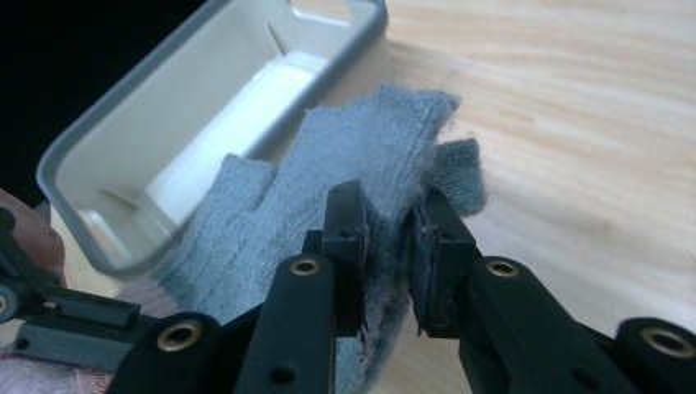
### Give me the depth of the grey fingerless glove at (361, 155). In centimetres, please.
11.4 cm

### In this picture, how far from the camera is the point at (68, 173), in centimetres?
29.9 cm

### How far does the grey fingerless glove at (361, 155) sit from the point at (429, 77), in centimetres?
23.9 cm

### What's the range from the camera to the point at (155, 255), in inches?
7.9 in

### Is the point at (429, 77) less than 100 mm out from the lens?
no

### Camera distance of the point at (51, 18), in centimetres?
66.2 cm

